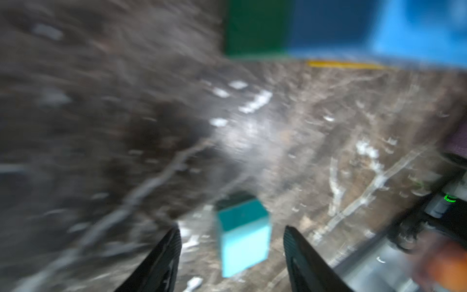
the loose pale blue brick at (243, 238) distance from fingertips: 0.9 cm.
